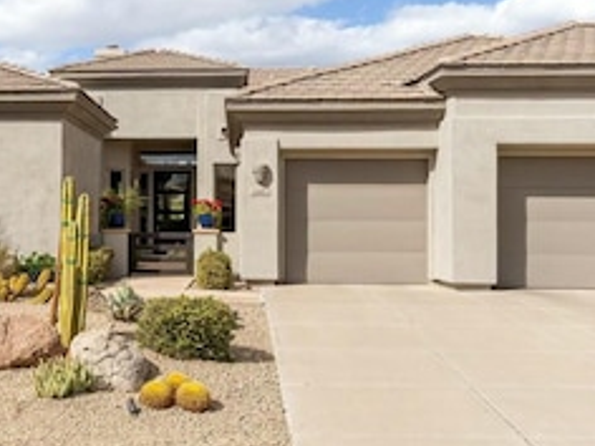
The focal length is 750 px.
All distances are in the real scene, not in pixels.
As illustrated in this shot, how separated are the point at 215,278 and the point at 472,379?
7251 millimetres

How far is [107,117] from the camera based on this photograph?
19198 mm

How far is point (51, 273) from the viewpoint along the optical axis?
13058 millimetres

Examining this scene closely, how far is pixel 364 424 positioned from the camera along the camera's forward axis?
21.6 ft

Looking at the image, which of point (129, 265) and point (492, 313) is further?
point (129, 265)

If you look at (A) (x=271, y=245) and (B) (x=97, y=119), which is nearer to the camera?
(A) (x=271, y=245)

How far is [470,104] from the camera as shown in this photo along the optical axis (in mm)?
14931

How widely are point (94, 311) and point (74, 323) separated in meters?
3.06

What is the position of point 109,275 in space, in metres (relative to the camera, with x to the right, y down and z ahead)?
(-4.40, 1.22, 16.96)

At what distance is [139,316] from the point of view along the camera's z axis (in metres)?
9.49

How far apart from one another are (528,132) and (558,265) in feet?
8.69

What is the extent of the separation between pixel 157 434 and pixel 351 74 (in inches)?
487

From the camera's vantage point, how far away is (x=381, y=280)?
15684 millimetres

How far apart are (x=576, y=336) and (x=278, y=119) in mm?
7107

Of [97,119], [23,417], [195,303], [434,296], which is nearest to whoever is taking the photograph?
[23,417]

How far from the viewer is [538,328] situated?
10936 millimetres

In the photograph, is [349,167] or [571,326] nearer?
[571,326]

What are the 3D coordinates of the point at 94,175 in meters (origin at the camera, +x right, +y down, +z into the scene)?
(-5.30, -1.25, 18.82)

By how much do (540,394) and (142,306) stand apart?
16.5ft

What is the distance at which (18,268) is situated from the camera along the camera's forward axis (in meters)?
13.8

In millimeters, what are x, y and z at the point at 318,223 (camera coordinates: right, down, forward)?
(351, -13, 15633)

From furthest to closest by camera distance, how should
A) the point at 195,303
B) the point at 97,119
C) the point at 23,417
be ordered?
the point at 97,119 → the point at 195,303 → the point at 23,417

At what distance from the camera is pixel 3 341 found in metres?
7.29
